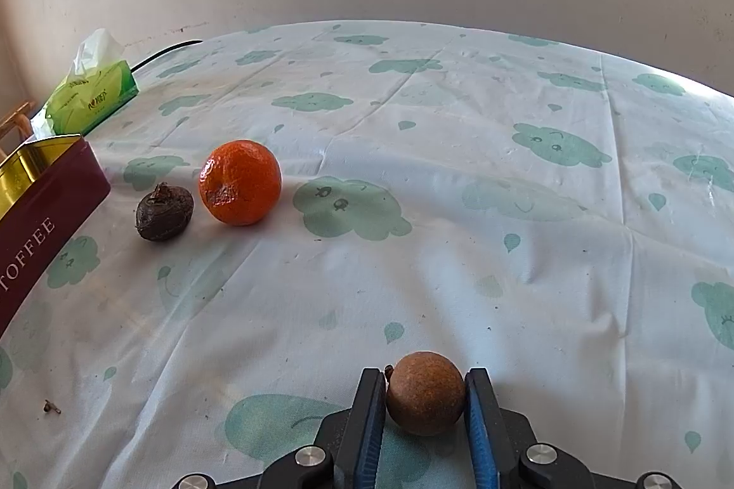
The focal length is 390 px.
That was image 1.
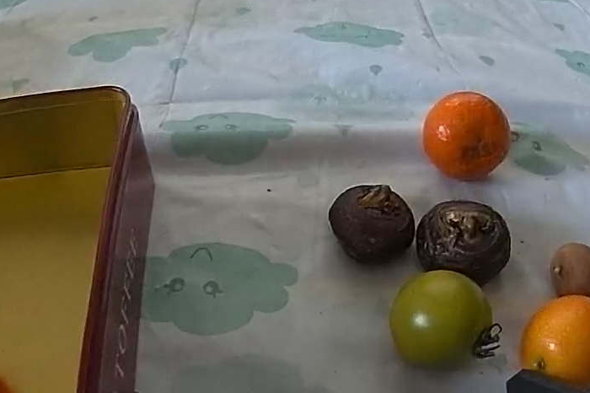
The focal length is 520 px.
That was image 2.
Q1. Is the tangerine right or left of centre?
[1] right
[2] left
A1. 1

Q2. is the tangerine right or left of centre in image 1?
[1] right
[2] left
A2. 2

